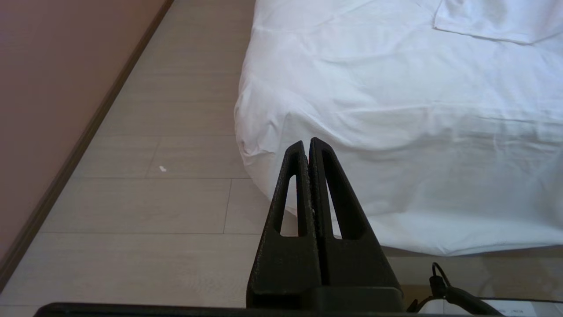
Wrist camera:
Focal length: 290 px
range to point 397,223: 47.9 centimetres
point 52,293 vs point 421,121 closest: point 421,121
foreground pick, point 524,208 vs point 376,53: point 376,53
